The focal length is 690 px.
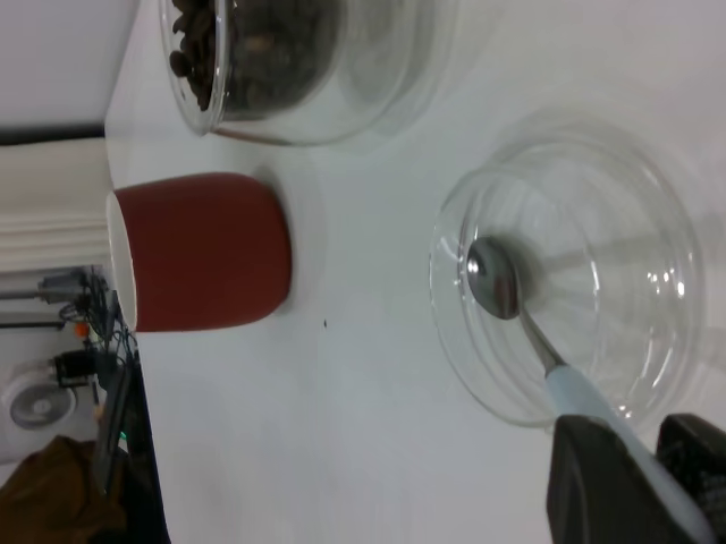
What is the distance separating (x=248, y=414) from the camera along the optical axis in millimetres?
517

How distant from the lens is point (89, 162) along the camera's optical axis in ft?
3.335

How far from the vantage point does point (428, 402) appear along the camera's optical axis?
0.283m

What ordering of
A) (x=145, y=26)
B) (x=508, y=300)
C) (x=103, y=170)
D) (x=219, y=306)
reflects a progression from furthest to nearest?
(x=103, y=170), (x=145, y=26), (x=219, y=306), (x=508, y=300)

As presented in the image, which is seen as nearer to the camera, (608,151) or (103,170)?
(608,151)

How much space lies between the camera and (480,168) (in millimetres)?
232

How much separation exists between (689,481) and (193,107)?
0.688 ft

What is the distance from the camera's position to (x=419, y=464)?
0.297m

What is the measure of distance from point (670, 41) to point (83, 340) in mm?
2970

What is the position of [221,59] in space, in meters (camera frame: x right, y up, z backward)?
(-0.040, 0.065, -0.207)

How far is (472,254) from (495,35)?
6.9 cm

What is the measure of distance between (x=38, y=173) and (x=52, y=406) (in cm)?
244.4

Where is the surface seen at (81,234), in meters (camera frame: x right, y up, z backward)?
(-0.398, 0.065, -1.004)

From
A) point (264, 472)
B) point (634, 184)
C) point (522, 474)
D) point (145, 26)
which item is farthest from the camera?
point (145, 26)

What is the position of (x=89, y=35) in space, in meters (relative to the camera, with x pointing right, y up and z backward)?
(-0.289, 0.263, -0.752)

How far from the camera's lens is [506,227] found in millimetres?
222

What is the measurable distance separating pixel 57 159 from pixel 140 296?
0.742m

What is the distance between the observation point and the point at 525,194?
0.213 metres

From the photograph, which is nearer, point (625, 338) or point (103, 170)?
point (625, 338)

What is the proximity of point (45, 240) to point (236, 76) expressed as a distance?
0.876 metres

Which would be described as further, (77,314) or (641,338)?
(77,314)

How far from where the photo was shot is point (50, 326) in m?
2.072

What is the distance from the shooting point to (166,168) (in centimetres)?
66.1
